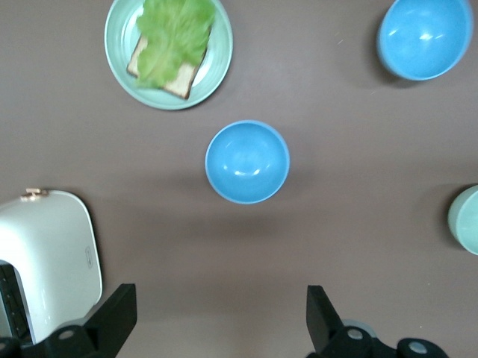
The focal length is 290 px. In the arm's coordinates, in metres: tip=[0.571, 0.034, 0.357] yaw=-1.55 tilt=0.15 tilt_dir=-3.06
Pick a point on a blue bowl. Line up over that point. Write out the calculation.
Blue bowl: pixel (248, 160)
Where the gripper would land: (233, 170)
Gap right in the picture ≈ 0.026 m
Gap up in the picture ≈ 0.016 m
Picture right, in the arm's axes = (cos(yaw), sin(yaw)) = (cos(-1.55), sin(-1.55)) = (0.021, -1.000)
Picture up, in the arm's axes = (-sin(yaw), cos(yaw)) = (1.000, 0.021)
Move = gap right × picture right + gap up × picture up = 0.026 × (0.021, -1.000) + 0.016 × (1.000, 0.021) = (0.017, -0.026) m
New position = tip + move = (0.571, 0.034) + (0.017, -0.026) = (0.588, 0.008) m
Distance to move = √(0.017² + (-0.026)²) = 0.031 m
Lined up before moving (within 0.02 m)? 0.031 ≥ 0.02, so no
